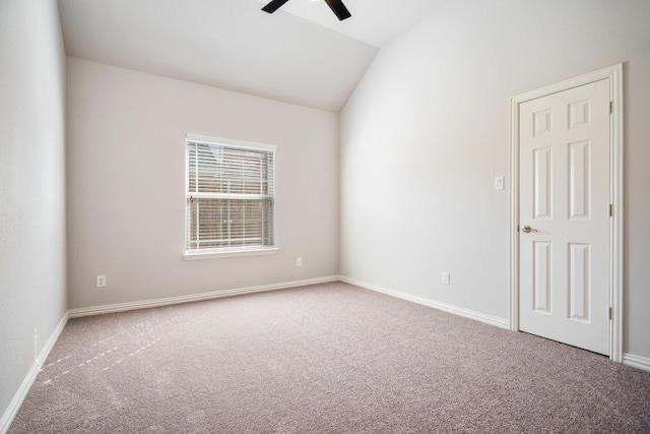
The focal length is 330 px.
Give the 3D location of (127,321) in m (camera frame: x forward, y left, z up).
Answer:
(3.13, 1.85, -0.98)

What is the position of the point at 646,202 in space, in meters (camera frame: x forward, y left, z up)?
(2.15, -2.07, 0.09)

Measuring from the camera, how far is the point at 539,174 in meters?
2.73

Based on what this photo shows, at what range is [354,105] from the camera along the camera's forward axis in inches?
186

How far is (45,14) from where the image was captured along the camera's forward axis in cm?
240

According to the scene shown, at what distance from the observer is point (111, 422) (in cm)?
162

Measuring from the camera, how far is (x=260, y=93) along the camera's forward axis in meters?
4.27

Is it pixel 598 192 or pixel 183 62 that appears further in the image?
pixel 183 62

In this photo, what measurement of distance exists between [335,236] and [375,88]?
213 cm

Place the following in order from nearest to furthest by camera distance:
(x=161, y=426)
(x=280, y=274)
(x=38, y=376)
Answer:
(x=161, y=426), (x=38, y=376), (x=280, y=274)

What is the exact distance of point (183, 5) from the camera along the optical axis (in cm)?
314

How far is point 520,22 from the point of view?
2814 mm

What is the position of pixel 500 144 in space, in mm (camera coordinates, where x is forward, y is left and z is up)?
(2992, -1572, 647)

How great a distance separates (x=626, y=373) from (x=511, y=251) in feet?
3.58

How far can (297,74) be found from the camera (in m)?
4.21

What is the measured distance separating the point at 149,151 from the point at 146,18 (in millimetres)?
1275

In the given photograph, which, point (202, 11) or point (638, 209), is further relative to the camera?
point (202, 11)

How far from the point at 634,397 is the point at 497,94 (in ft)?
7.90

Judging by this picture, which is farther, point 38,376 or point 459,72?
point 459,72

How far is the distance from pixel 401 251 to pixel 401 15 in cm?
263

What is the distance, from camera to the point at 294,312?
11.3 feet

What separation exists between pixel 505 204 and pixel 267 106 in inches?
121

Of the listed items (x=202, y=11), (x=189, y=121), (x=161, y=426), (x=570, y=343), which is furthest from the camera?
(x=189, y=121)
